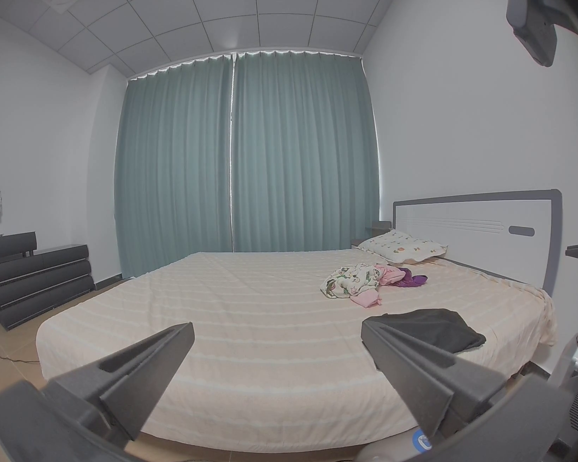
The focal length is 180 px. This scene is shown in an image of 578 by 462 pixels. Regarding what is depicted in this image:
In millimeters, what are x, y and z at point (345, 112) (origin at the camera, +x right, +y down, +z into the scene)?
(692, -1406, 1939)

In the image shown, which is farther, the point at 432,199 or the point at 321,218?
the point at 321,218

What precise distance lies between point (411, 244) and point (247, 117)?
2025mm

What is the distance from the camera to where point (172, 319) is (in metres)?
0.494

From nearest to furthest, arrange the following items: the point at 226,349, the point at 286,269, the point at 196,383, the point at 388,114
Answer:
1. the point at 196,383
2. the point at 226,349
3. the point at 286,269
4. the point at 388,114

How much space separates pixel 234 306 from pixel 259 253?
0.988 meters

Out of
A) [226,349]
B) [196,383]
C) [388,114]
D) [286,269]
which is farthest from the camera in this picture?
[388,114]

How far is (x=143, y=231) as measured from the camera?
184.0cm

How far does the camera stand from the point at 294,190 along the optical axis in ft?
6.441

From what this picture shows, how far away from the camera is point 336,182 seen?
1.993 meters

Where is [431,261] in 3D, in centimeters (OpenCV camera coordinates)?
(99.1, 19.9, 108.6)

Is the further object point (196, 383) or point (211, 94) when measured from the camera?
point (211, 94)

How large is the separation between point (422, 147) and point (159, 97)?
297.1 cm

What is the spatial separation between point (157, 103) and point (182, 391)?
2.847m

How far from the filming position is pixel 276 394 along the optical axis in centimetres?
27.8

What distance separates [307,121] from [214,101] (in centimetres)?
111.9

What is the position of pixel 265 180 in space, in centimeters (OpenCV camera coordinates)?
(-24.8, -54.6, 193.0)

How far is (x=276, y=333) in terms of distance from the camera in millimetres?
477

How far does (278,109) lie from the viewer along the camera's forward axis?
187.3 centimetres

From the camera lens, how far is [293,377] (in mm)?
315

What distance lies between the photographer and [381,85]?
5.375 ft

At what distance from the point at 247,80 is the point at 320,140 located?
3.832 feet
